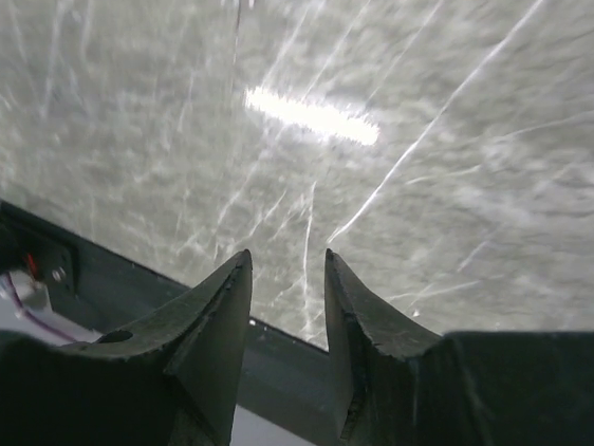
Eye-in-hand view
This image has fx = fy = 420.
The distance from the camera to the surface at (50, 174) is 16.4 in.
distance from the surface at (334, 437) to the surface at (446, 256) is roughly 8.8 in
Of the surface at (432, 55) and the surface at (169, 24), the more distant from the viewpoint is the surface at (169, 24).
